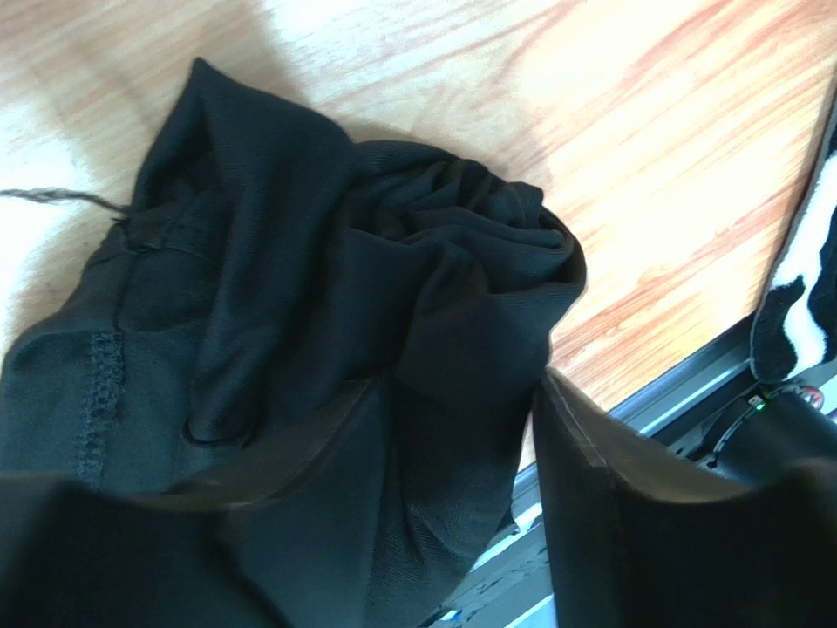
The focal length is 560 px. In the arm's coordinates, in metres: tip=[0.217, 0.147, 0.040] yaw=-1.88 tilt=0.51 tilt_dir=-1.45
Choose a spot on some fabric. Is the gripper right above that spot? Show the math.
Fabric: at (316, 260)
Where the gripper would land: (456, 376)
Gap right in the picture ≈ -0.027 m
Gap up in the picture ≈ 0.036 m
Picture right, in the arm's axes = (cos(yaw), sin(yaw)) = (cos(-1.88), sin(-1.88)) = (-0.304, -0.953)
Picture up, in the arm's axes = (-sin(yaw), cos(yaw)) = (0.953, -0.304)
Move = gap right * picture right + gap up * picture up = -0.027 * (-0.304, -0.953) + 0.036 * (0.953, -0.304) = (0.043, 0.015) m
Target = tip + move = (0.217, 0.147) + (0.043, 0.015) = (0.260, 0.162) m
Length of the move = sqrt(0.043^2 + 0.015^2) = 0.046 m
Lined up (within 0.02 m)? 0.046 >= 0.02, so no
